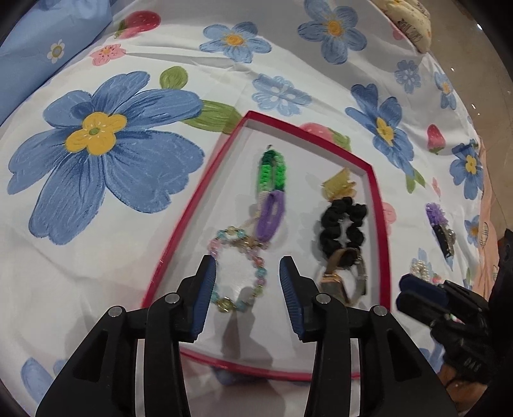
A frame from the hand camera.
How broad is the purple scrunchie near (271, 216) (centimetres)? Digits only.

1.9

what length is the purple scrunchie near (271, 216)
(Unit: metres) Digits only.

0.050

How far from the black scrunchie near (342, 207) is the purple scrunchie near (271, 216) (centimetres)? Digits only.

9.2

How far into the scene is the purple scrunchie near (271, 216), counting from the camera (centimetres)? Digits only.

17.9

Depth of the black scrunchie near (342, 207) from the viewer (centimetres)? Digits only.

20.8

